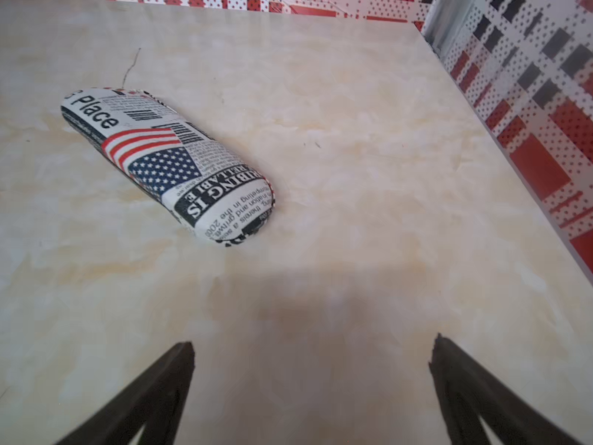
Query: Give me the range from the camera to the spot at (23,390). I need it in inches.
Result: 5
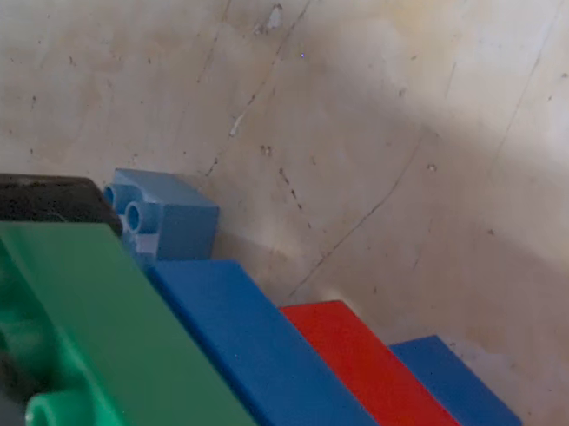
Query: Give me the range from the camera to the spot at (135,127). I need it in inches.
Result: 10
